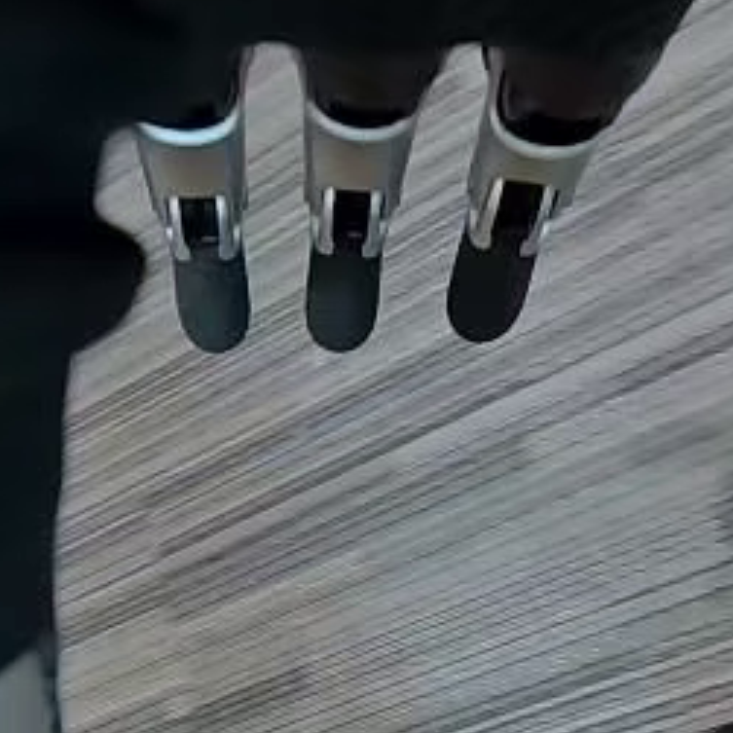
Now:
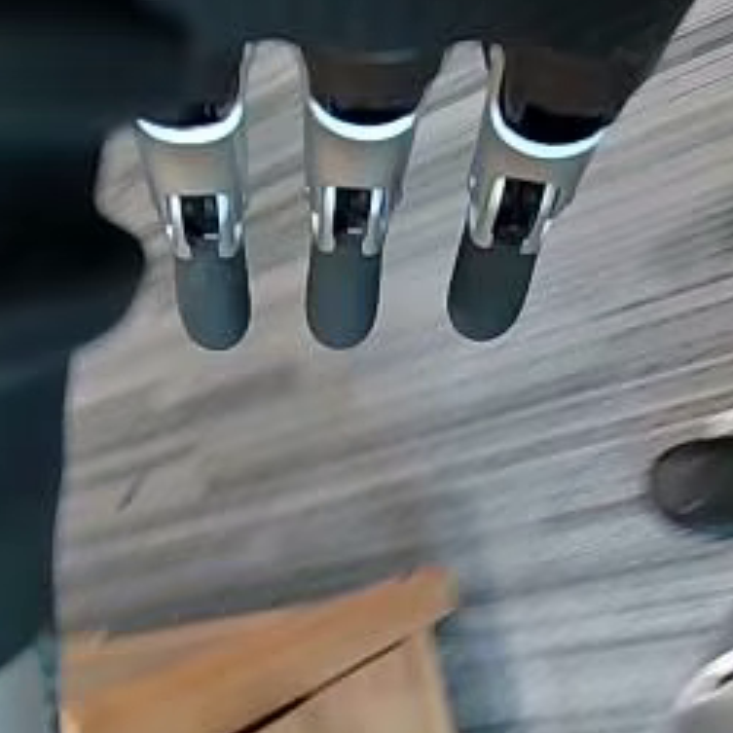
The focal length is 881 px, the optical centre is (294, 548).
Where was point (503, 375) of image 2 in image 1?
[522, 667]
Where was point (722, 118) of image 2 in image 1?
[696, 422]
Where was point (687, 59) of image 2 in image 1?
[654, 375]
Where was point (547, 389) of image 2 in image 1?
[567, 680]
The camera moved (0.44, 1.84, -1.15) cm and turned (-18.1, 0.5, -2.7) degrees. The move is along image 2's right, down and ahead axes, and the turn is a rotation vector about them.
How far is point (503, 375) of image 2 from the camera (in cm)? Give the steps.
In image 1: (522, 667)
Lens distortion: small
Corrected for the turn = (522, 667) rotated by (18.1, -0.5, 2.7) degrees = (516, 397)
Shift in y = 397 − 375 = 22 px
Pixels from centre = 397 − 548 = -151 px
Depth = (focal length × move down − pixels from centre × move ahead) ÷ shift = (881 × 1.84 − (-151) × (-1.15)) ÷ 22 = (1621.04 − 173.65) ÷ 22 = 1447.39 ÷ 22 = 65.8 cm
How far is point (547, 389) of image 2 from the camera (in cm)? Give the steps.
In image 1: (567, 680)
Lens distortion: small
Corrected for the turn = (567, 680) rotated by (18.1, -0.5, 2.7) degrees = (559, 412)
Shift in y = 412 − 389 = 23 px
Pixels from centre = 412 − 548 = -136 px
Depth = (focal length × move down − pixels from centre × move ahead) ÷ shift = (881 × 1.84 − (-136) × (-1.15)) ÷ 23 = (1621.04 − 156.4) ÷ 23 = 1464.64 ÷ 23 = 63.7 cm
